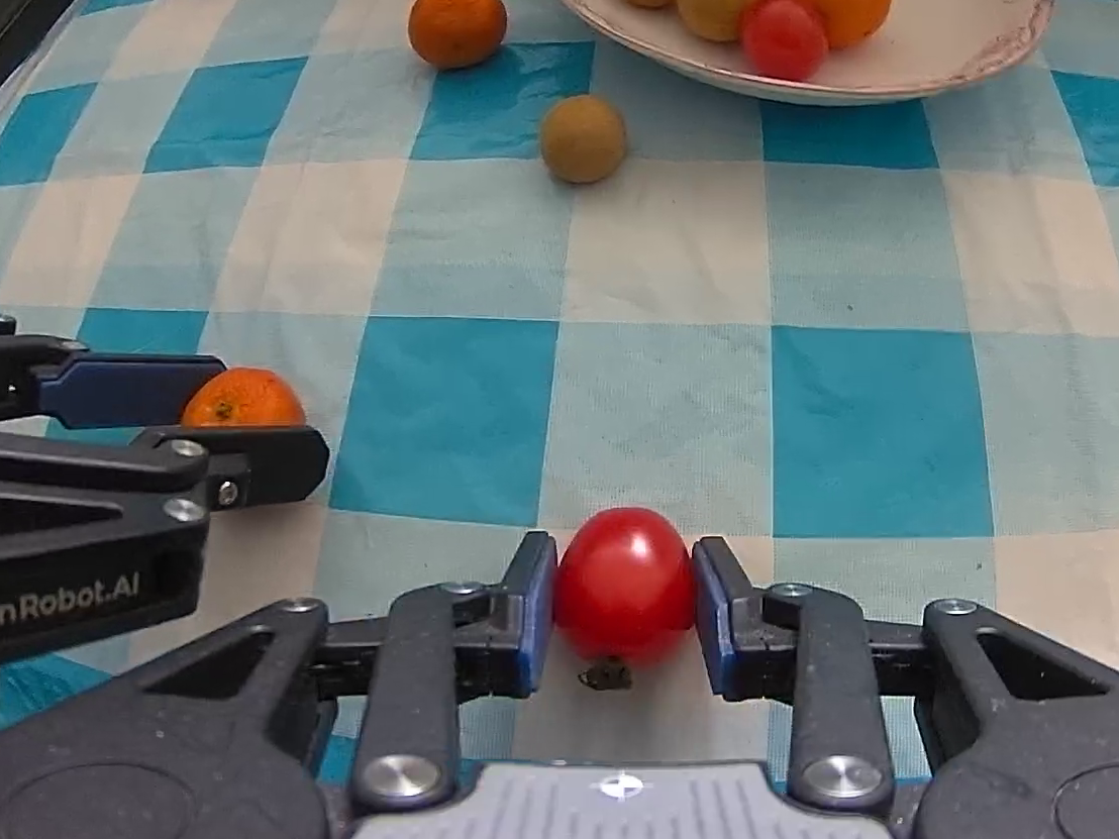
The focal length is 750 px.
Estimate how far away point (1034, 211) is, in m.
0.202
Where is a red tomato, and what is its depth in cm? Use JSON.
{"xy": [626, 595], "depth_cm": 12.9}
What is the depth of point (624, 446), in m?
0.184
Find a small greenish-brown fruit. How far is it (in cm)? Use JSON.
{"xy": [582, 130], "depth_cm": 20.3}
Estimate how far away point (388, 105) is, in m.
0.239
